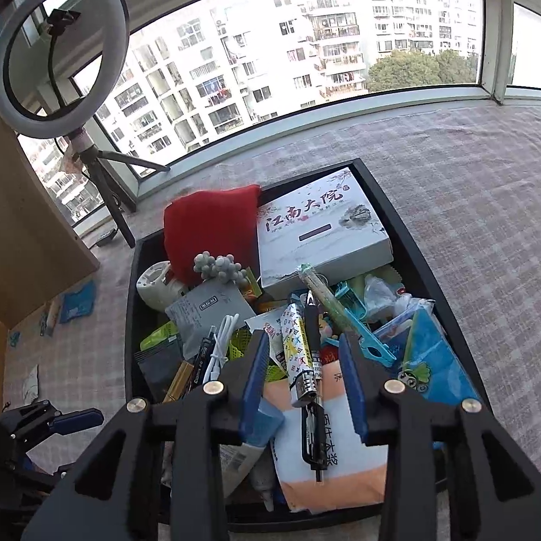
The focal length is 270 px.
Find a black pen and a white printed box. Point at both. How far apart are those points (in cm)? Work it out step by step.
Black pen: at (313, 417), depth ≈ 15.1 cm
White printed box: at (324, 236), depth ≈ 23.8 cm
Difference across the image ≈ 12.5 cm
Depth difference = 23.8 - 15.1 = 8.7 cm
Total distance = √(difference across the image² + depth difference²) = √(12.5² + 8.7²) = 15.2 cm
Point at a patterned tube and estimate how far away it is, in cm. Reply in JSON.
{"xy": [298, 356], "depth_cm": 16.8}
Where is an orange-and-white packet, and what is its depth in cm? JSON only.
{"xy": [337, 464], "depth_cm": 13.3}
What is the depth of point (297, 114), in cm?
45.1
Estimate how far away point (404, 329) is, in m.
0.181
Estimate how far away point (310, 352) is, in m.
0.172
